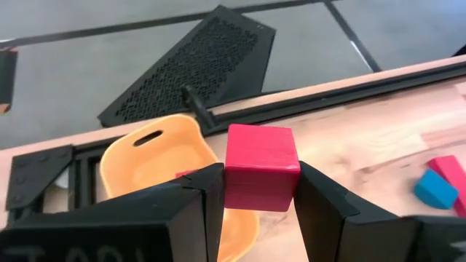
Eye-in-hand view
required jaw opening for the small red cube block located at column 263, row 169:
3 centimetres
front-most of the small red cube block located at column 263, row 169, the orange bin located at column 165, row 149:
the small red cube block
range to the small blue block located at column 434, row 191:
27 centimetres
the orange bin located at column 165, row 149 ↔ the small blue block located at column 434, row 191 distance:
32 centimetres
